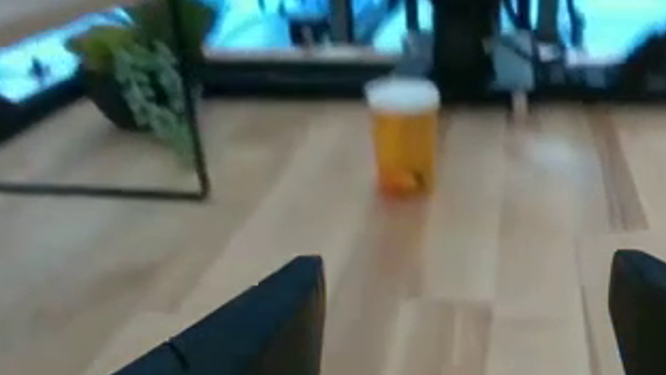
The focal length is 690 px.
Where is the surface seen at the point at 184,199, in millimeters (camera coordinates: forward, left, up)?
(468, 96, -7)

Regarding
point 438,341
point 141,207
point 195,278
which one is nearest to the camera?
point 438,341

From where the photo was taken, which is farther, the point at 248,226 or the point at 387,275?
the point at 248,226

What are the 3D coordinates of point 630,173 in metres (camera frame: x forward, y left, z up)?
(0.456, -0.204, 0.009)

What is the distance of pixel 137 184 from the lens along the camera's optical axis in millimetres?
495

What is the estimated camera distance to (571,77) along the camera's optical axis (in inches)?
22.84

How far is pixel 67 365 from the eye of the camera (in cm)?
32.3

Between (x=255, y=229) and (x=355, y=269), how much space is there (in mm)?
79

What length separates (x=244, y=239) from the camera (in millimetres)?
415

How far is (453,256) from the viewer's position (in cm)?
37.8

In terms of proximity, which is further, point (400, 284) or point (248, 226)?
point (248, 226)

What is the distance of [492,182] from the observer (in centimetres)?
45.8

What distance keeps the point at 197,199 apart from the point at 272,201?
0.051 metres

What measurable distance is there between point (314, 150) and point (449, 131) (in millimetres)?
110

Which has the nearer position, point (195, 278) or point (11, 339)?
point (11, 339)

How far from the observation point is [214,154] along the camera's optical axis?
0.535 meters

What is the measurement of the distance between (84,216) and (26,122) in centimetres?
20.0

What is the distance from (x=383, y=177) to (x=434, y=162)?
0.059 metres

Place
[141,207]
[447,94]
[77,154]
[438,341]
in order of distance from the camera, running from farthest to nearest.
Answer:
1. [447,94]
2. [77,154]
3. [141,207]
4. [438,341]

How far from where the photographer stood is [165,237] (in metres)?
0.425

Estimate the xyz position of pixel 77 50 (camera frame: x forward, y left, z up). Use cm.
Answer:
(57.1, 20.3, 11.1)

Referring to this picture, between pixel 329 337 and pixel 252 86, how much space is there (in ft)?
1.222

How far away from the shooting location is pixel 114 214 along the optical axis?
45.7 cm
